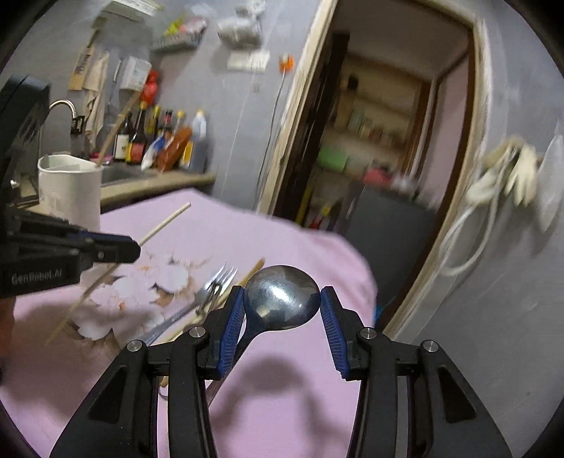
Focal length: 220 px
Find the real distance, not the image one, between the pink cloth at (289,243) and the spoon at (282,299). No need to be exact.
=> Approx. 29 cm.
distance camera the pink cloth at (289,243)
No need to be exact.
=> Approx. 40 cm.
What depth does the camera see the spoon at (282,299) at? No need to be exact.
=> Approx. 11 cm.
